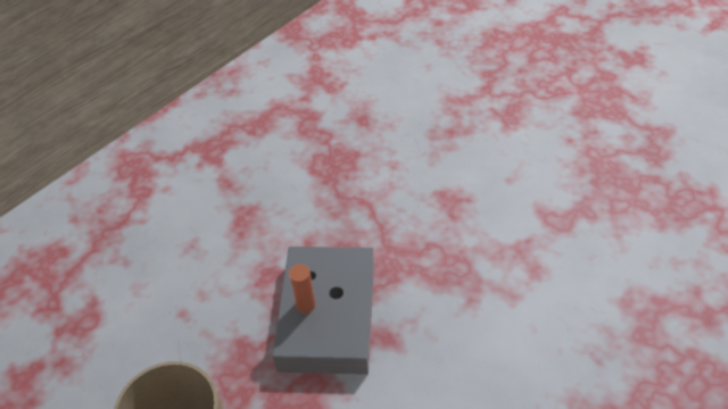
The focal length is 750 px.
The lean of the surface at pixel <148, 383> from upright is 1°.
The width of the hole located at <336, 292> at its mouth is 0.9 cm.
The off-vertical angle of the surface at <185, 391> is 6°.
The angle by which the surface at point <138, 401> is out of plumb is 2°.
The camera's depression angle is 50°.
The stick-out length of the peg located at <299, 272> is 3.3 cm.
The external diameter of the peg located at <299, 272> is 1.1 cm.
